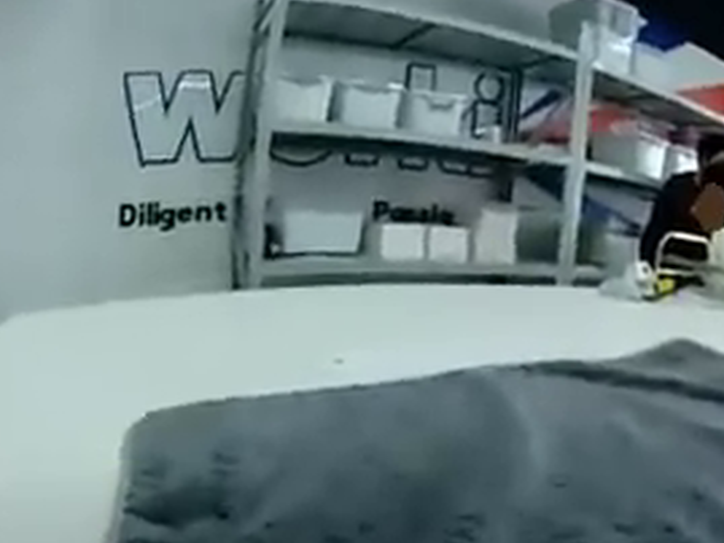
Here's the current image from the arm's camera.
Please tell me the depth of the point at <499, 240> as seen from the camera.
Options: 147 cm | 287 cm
287 cm
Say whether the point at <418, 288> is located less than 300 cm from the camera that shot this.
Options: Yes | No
Yes
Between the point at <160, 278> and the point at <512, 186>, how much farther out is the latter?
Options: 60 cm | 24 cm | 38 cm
60 cm
